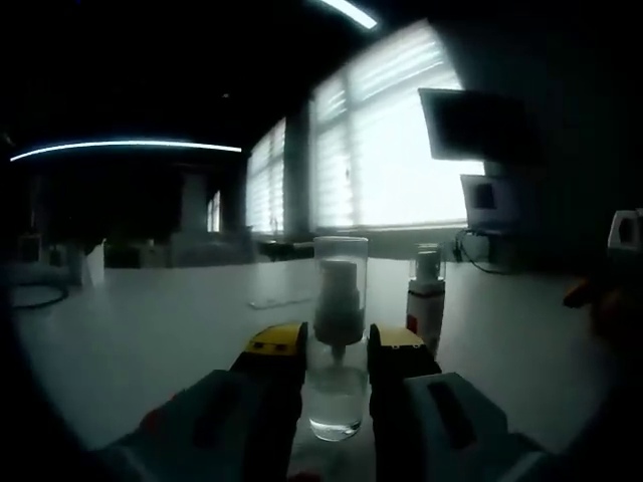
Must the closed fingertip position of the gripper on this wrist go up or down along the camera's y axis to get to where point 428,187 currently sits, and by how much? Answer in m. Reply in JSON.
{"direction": "up", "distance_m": 0.358}

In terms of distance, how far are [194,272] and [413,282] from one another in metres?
0.791

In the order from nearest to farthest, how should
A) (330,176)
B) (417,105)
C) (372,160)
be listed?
(417,105), (372,160), (330,176)

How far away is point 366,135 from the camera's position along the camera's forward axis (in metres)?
1.730

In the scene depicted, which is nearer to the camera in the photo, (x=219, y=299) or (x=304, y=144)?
(x=219, y=299)

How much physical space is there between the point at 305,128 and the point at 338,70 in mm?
862

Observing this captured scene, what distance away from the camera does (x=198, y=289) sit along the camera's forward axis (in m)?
0.460

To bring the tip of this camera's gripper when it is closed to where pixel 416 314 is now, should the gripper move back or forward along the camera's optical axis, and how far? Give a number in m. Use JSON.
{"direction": "forward", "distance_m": 0.036}

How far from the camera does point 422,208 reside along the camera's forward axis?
134.9 cm

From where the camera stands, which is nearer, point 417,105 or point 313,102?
point 417,105

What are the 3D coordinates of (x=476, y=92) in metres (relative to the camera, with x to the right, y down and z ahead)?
(0.753, -0.703, 0.694)

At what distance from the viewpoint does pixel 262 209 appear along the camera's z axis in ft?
11.232

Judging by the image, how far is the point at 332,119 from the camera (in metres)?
2.097

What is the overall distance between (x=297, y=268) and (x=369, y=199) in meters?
1.084

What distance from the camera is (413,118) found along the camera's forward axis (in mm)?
1347

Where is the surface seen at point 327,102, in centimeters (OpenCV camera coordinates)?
(0.2, -151.6, 216.5)

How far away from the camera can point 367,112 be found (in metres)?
1.709

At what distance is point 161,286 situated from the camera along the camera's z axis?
0.447 m

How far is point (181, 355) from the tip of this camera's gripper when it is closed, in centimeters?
19.0

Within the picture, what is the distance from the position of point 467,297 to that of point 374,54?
2299 mm

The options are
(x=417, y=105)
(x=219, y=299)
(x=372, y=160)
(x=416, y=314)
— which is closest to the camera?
(x=416, y=314)

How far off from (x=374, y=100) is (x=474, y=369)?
2019 millimetres

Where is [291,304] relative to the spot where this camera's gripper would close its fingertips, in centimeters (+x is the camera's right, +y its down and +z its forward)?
(-6.5, 8.7, 26.6)

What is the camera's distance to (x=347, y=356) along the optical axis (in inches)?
3.76

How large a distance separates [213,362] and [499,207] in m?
1.096

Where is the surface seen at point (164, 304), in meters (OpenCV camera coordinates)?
(-0.328, 0.145, 0.320)

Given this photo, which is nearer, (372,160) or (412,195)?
(412,195)
